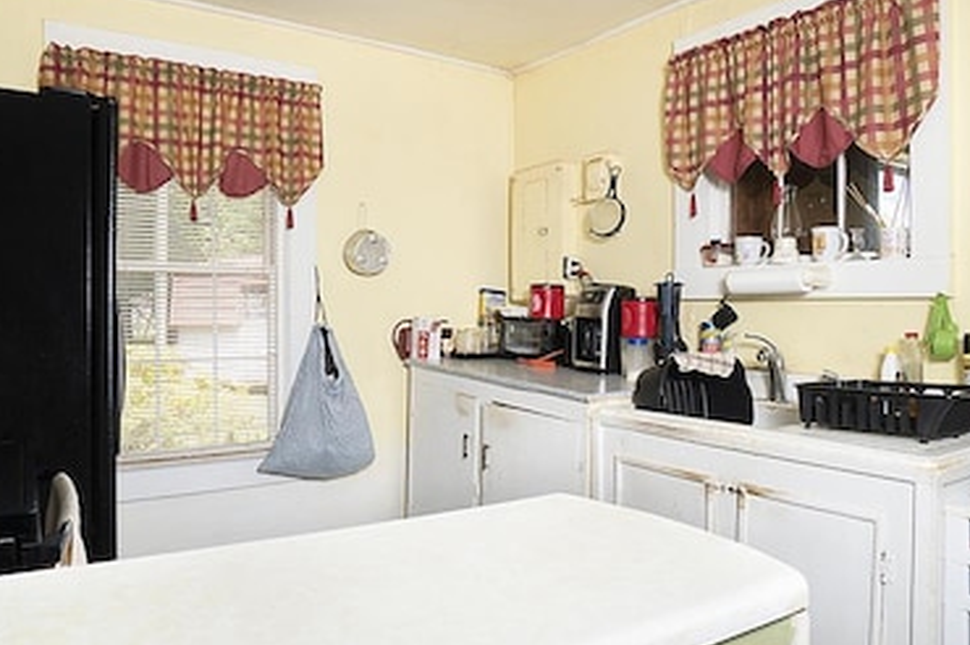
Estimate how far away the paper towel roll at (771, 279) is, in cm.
247.7
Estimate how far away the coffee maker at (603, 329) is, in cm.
291.0
